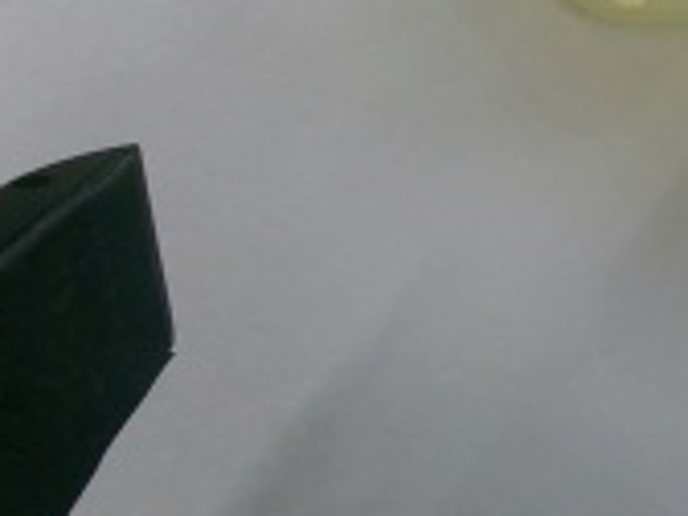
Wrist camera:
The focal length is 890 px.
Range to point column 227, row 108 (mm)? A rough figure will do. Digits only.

163

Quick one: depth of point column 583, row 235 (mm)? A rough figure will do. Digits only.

145

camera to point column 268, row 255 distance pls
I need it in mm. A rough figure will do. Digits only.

150

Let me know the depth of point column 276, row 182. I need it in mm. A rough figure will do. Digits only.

156

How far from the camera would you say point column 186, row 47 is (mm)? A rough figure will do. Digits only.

170

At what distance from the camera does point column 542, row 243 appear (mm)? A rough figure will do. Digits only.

146

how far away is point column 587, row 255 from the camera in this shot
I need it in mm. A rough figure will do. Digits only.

144

